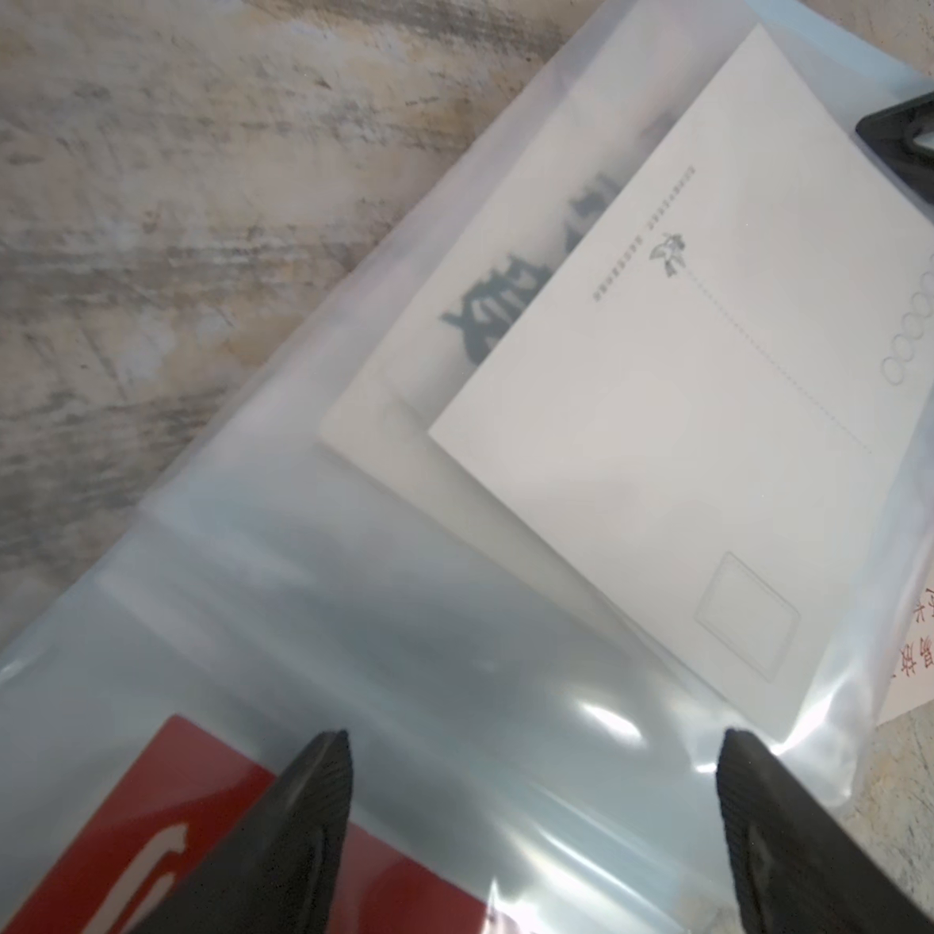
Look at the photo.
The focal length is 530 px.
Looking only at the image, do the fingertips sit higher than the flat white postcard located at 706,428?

No.

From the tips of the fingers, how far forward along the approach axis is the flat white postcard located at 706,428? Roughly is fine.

I'd say 5 cm.

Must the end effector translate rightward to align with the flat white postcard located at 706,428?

Yes

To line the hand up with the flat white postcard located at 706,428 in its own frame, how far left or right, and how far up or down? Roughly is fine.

Go 4 cm to the right and 4 cm up.

